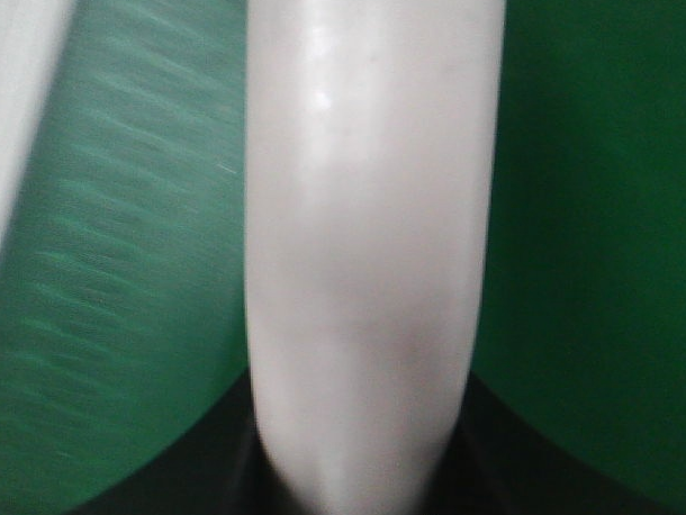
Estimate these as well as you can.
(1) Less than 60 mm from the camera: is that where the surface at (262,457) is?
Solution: No
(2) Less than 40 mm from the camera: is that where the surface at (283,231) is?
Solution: No
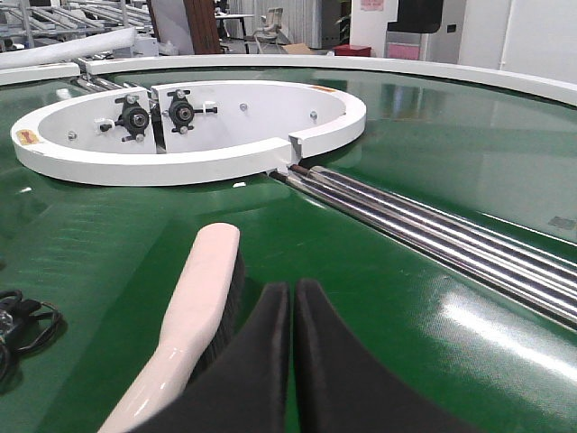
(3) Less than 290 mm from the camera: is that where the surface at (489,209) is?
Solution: No
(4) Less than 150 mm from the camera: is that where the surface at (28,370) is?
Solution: No
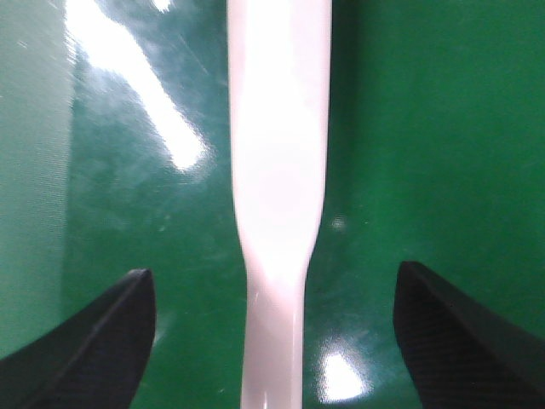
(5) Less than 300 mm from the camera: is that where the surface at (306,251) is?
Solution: Yes
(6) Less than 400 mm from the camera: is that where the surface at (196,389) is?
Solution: Yes
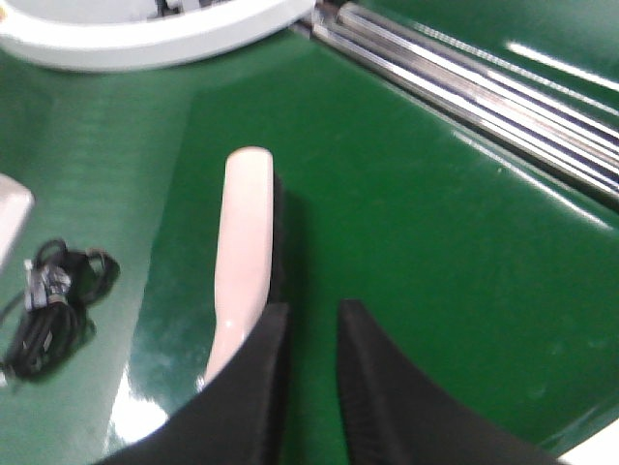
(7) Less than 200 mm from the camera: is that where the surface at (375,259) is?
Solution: No
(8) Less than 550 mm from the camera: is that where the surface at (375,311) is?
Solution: Yes
